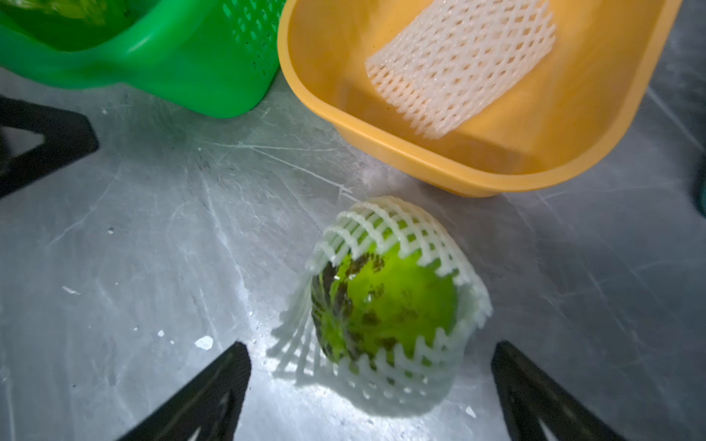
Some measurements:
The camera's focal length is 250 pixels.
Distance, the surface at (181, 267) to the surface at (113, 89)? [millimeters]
roughly 173 millimeters
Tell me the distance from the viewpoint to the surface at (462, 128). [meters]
roughly 0.168 meters
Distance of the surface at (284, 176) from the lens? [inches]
roughly 7.3 inches
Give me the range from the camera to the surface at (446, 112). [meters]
roughly 0.141 meters
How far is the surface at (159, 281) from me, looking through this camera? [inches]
roughly 7.3 inches
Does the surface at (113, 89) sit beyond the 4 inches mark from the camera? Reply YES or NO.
YES
